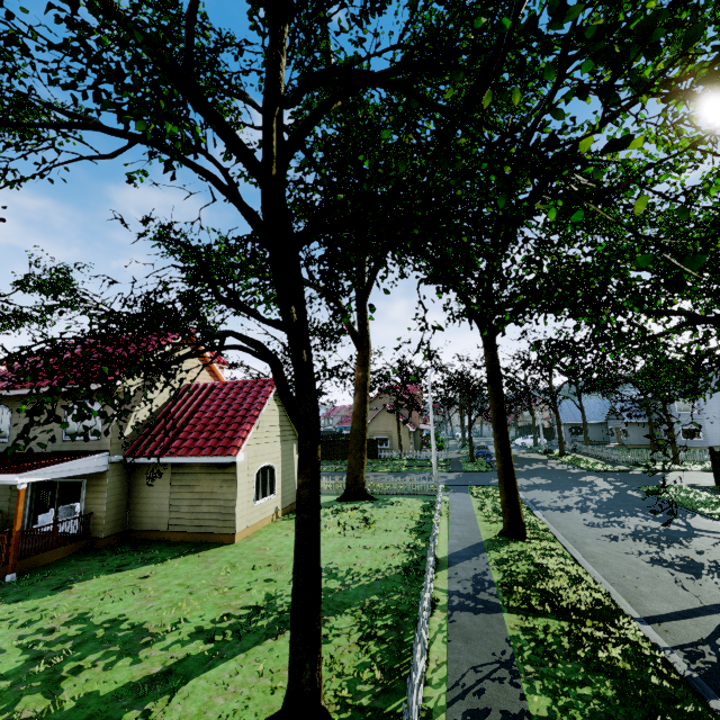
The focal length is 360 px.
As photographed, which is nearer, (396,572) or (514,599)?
(514,599)

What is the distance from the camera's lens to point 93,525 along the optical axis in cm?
1402

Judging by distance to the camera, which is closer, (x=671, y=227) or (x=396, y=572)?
(x=396, y=572)

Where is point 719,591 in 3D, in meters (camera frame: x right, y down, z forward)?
(9.31, 5.99, 9.33)

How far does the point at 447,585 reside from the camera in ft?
32.6

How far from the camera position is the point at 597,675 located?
20.9ft

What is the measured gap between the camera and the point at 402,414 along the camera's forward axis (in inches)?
1996

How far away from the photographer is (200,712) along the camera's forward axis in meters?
5.63

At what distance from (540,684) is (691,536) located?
11949 millimetres

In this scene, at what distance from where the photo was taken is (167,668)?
6.73 metres

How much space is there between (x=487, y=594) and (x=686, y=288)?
387 inches

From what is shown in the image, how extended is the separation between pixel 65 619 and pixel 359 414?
595 inches

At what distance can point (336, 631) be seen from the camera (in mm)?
7730

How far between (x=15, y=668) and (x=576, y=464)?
3846 centimetres

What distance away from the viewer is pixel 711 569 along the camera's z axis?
10586 millimetres

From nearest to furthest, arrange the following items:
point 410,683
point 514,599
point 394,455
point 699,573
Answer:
1. point 410,683
2. point 514,599
3. point 699,573
4. point 394,455

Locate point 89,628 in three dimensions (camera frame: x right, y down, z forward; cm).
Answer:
(-617, 611, 820)

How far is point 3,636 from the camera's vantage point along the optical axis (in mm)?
8000

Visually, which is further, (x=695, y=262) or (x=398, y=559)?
(x=398, y=559)

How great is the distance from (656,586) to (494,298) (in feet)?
43.6

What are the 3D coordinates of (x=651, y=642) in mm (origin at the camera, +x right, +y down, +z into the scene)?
(5924, 5741, 7305)

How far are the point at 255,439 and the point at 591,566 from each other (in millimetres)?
12927

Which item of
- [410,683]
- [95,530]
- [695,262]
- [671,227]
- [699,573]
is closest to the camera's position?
[695,262]
